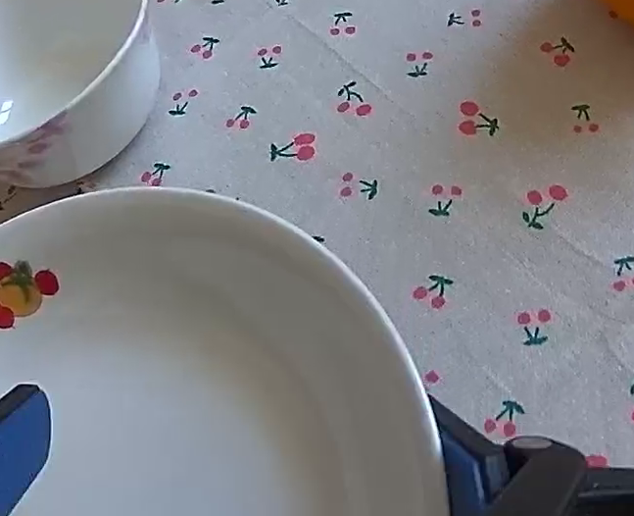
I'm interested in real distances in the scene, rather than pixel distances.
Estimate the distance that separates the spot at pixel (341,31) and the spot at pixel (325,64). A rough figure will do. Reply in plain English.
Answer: Straight line: 18 millimetres.
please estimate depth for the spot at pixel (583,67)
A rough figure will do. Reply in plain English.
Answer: Looks like 253 millimetres.
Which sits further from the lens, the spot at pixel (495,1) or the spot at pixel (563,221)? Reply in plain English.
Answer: My answer is the spot at pixel (495,1).
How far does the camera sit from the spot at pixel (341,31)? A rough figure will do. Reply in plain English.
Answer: About 291 millimetres.
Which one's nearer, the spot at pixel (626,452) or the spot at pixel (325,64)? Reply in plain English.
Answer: It looks like the spot at pixel (626,452) is nearer.
